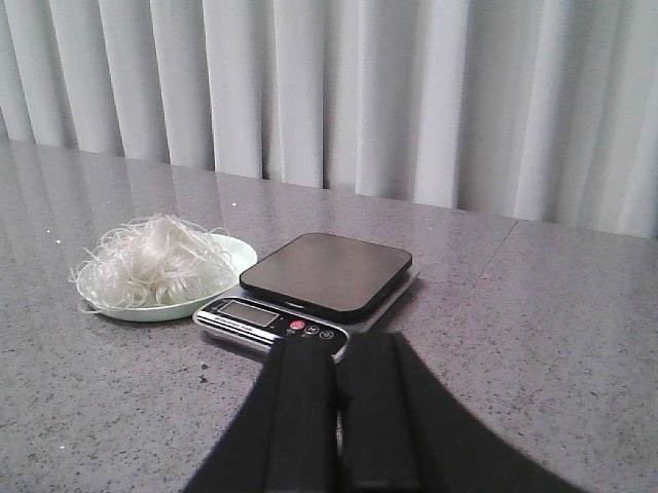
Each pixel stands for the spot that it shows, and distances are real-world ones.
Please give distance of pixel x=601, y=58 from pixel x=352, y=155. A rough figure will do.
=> Just about 15 inches.
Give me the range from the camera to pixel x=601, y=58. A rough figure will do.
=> Roughly 25 inches.
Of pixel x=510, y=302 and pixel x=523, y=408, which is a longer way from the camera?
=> I'd go with pixel x=510, y=302.
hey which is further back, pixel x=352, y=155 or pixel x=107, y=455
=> Pixel x=352, y=155.
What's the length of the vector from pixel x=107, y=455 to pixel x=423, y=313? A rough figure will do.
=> About 12 inches, straight-line.
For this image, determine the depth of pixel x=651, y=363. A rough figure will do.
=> That's 16 inches.
